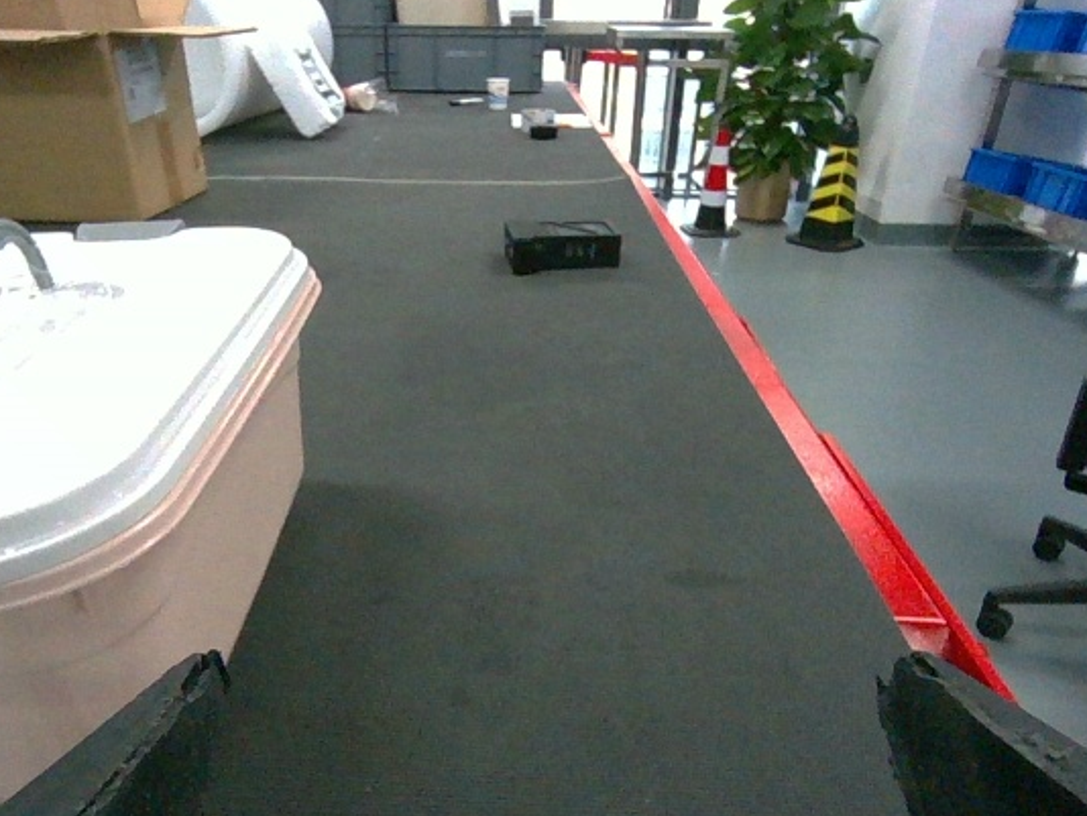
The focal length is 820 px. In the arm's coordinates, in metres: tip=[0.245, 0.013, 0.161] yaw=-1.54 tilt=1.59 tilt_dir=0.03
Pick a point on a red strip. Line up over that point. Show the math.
Red strip: at (917, 601)
Where the gripper would land: below the image
Error right in the image: about 0.238 m
Error up in the image: about 0.297 m
Image right, in the arm's axes = (cos(yaw), sin(yaw)) = (cos(-1.54), sin(-1.54)) = (0.031, -1.000)
Image up, in the arm's axes = (-sin(yaw), cos(yaw)) = (1.000, 0.031)
Move = error right * image right + error up * image up = 0.238 * (0.031, -1.000) + 0.297 * (1.000, 0.031) = (0.304, -0.229) m
Goal = tip + move = (0.245, 0.013) + (0.304, -0.229) = (0.549, -0.216) m
Length of the move = sqrt(0.304^2 + (-0.229)^2) = 0.381 m
Lined up before moving (within 0.02 m)? 0.381 >= 0.02, so no
